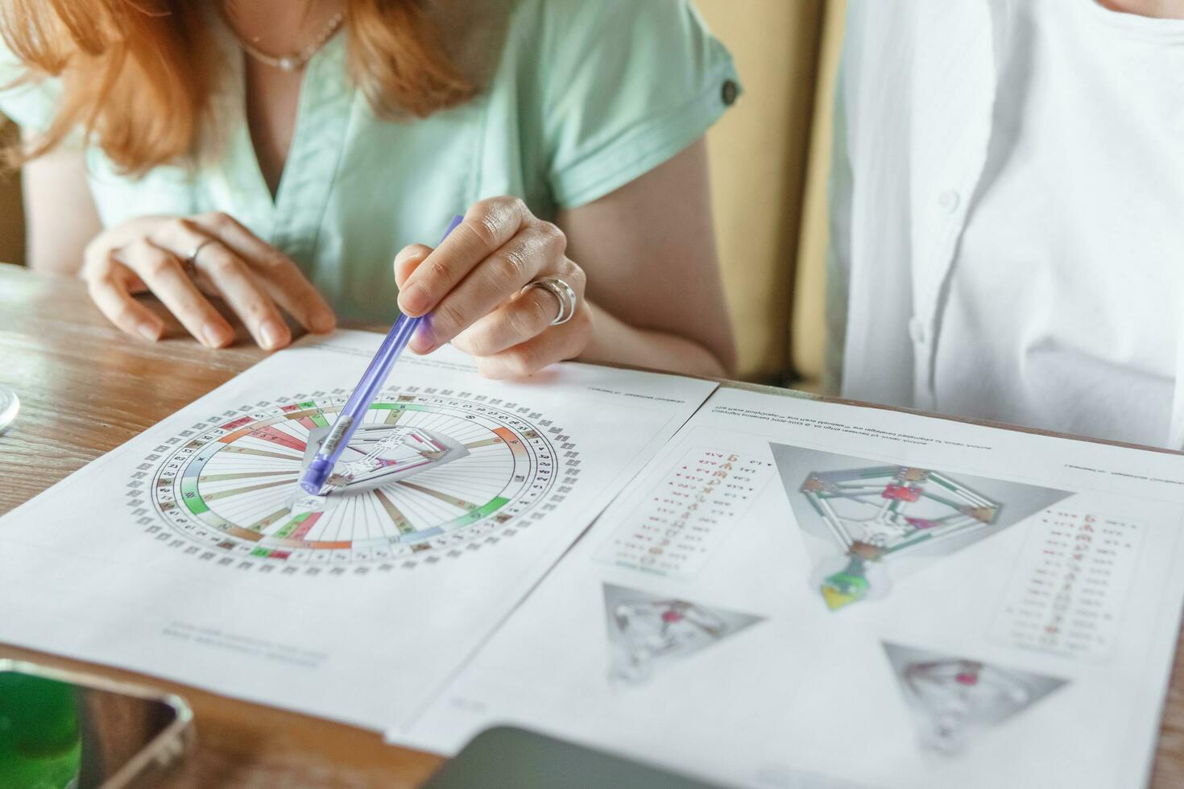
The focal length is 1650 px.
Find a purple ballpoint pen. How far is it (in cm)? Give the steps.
Position in the image: (362, 396)
Edge pixels: (307, 491), (463, 216)
Span in pixels = √((463 − 307)² + (491 − 216)²) = 316 px
Real span ≈ 11.5 cm
Depth = focal length × real span / span in pixels = 1650 × 11.5 / 316 = 60.0 cm
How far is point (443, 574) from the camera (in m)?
0.520
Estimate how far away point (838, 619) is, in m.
0.494
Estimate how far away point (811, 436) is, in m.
0.599
